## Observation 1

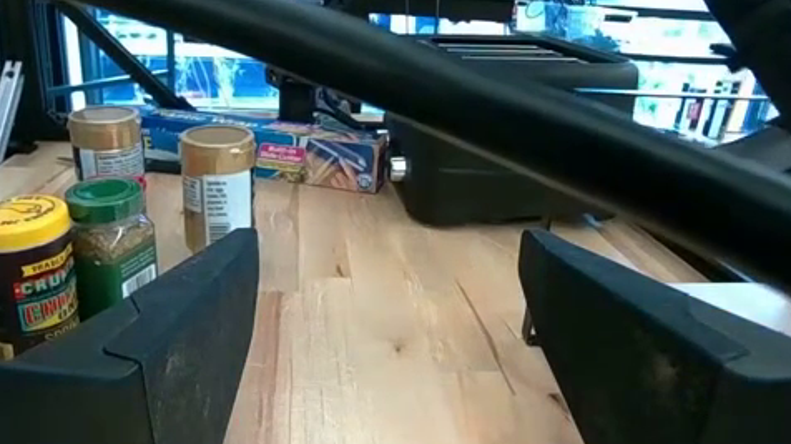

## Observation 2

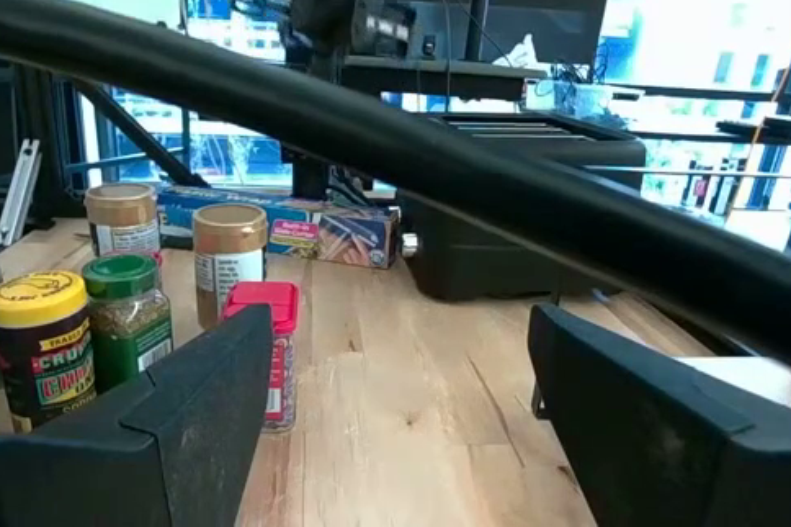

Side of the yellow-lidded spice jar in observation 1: left.
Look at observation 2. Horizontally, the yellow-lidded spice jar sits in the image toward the left.
